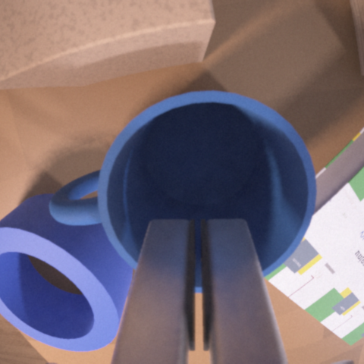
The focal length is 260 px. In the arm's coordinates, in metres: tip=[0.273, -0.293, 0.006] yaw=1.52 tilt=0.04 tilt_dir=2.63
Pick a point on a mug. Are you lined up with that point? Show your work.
Mug: at (199, 177)
Going straight down, the gripper lands at: (195, 176)
Error right in the image ≈ 0.002 m
Error up in the image ≈ 0.000 m
Image right, in the arm's axes = (cos(yaw), sin(yaw)) = (cos(1.52), sin(1.52)) = (0.051, 0.999)
Image up, in the arm's axes = (-sin(yaw), cos(yaw)) = (-0.999, 0.051)
Move = error right · image right + error up · image up = 0.002 · (0.051, 0.999) + 0.000 · (-0.999, 0.051) = (0.000, 0.002) m
Goal = tip + move = (0.273, -0.293) + (0.000, 0.002) = (0.273, -0.291) m
Distance to move = √(0.000² + 0.002²) = 0.002 m
Lined up (within 0.02 m)? 0.002 < 0.02, so yes
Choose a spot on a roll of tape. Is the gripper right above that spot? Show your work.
Roll of tape: at (40, 297)
Going straight down, the gripper lands at: (195, 176)
Error right in the image ≈ -0.124 m
Error up in the image ≈ -0.092 m
Image right, in the arm's axes = (cos(yaw), sin(yaw)) = (cos(1.52), sin(1.52)) = (0.051, 0.999)
Image up, in the arm's axes = (-sin(yaw), cos(yaw)) = (-0.999, 0.051)
Move = error right · image right + error up · image up = -0.124 · (0.051, 0.999) + (-0.092) · (-0.999, 0.051) = (0.086, -0.129) m
Goal = tip + move = (0.273, -0.293) + (0.086, -0.129) = (0.359, -0.422) m
Distance to move = √(0.086² + (-0.129)²) = 0.155 m
Lined up (within 0.02 m)? 0.155 ≥ 0.02, so no
